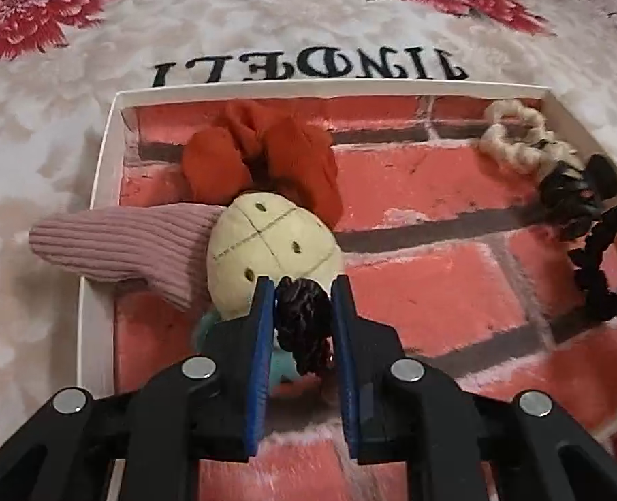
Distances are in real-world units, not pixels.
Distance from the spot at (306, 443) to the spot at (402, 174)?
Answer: ~6.6 inches
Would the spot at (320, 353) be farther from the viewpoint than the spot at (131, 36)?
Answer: No
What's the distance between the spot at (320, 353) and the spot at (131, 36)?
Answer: ~13.8 inches
